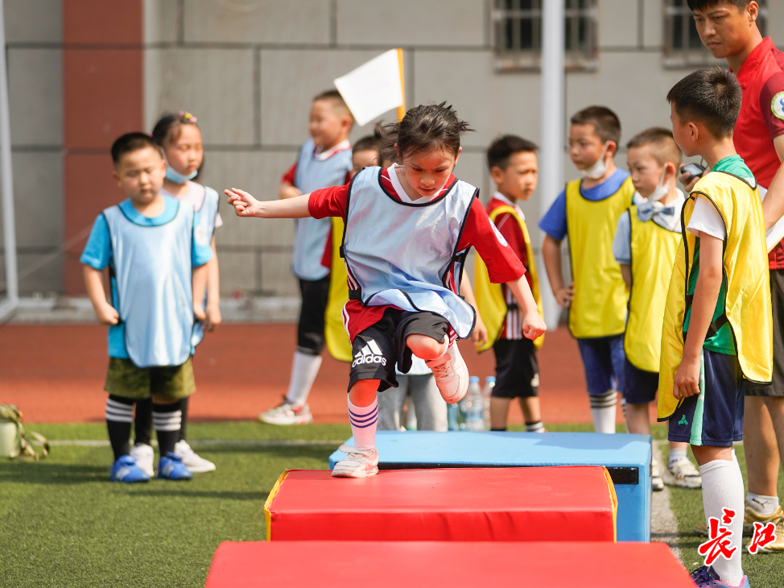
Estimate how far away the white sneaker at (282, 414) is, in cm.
1182.8
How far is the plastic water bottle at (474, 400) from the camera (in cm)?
1111.7
